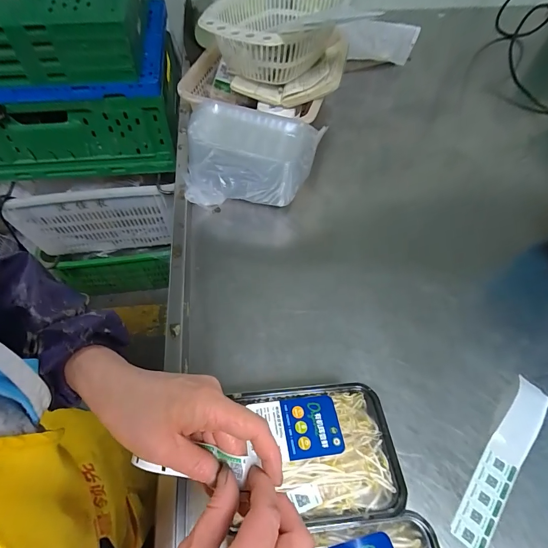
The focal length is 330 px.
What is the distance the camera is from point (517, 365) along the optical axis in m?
0.46

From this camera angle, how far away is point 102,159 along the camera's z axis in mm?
824

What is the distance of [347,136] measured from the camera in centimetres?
78.4

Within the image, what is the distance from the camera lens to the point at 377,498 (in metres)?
0.31

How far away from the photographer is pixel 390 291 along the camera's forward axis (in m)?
0.51

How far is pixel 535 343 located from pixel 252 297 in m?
0.40

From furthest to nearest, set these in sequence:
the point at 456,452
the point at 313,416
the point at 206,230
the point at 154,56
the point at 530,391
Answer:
1. the point at 154,56
2. the point at 206,230
3. the point at 530,391
4. the point at 456,452
5. the point at 313,416

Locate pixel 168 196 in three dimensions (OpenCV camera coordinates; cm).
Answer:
(-29.2, -20.8, 88.7)

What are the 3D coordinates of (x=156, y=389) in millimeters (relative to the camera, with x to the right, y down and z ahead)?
(-81, 79, 211)

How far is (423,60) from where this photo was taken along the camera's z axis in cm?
89.7

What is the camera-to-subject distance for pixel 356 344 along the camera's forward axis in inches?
18.22

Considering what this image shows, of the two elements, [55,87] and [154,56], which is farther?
[154,56]

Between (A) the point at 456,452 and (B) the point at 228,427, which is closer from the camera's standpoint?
(B) the point at 228,427

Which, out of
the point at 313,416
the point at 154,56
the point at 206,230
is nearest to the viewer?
the point at 313,416

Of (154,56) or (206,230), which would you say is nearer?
(206,230)

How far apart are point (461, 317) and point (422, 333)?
2.40 inches

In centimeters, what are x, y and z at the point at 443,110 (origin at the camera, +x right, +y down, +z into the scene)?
(42.1, -40.8, 89.1)

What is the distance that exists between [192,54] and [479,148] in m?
0.62

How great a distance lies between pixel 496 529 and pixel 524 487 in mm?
62

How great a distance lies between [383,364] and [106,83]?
2.438 feet

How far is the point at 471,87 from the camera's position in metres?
0.90

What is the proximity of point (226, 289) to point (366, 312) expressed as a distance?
215 millimetres

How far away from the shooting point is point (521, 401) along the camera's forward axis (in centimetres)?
43.8
